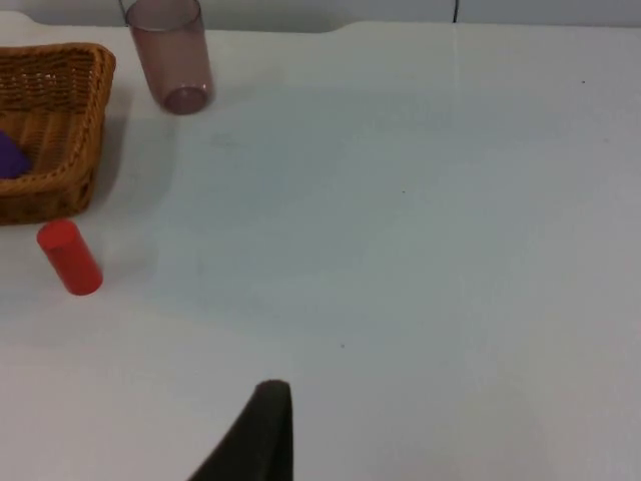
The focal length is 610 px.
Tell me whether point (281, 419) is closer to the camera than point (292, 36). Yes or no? Yes
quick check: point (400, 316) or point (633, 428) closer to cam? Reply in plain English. Measured from the camera, the closer of point (400, 316) and point (633, 428) is point (633, 428).
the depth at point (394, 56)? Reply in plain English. Point (394, 56) is at a depth of 688 mm.
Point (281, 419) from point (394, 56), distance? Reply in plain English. The segment joining point (281, 419) and point (394, 56) has a length of 647 mm.
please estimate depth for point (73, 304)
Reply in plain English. Point (73, 304) has a depth from the camera of 457 mm.
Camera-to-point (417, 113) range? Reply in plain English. Measured from the camera, point (417, 113) is 615 mm away.
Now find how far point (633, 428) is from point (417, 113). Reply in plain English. As the crow flies, point (417, 113) to point (633, 428) is 353 mm.
